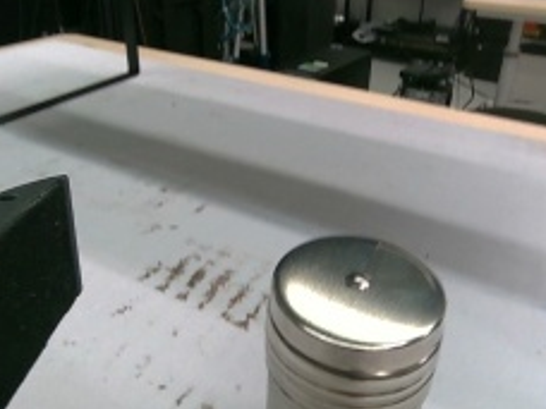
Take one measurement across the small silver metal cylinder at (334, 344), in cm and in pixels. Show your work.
Physical size ≈ 3.9 cm
Edge pixels: (266, 343), (438, 346)
Size in pixels = √((438 − 266)² + (346 − 343)²) = 172 px
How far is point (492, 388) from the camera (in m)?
0.191
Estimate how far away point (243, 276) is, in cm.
24.5
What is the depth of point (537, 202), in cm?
31.4
